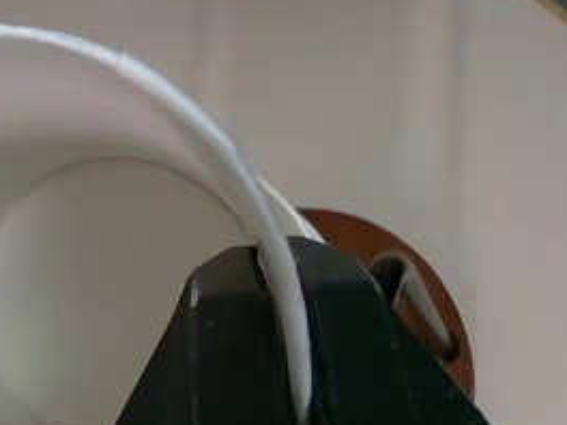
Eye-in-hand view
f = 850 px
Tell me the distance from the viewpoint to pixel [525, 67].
10.9 inches
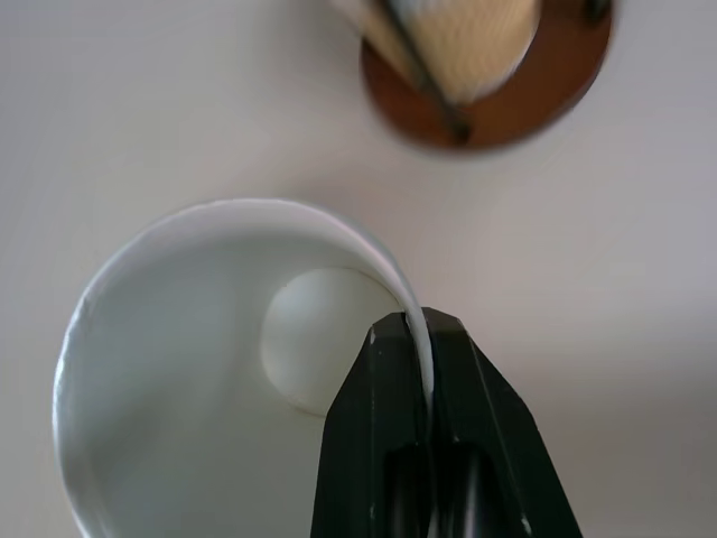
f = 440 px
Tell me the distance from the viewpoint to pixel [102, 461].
3.4 inches
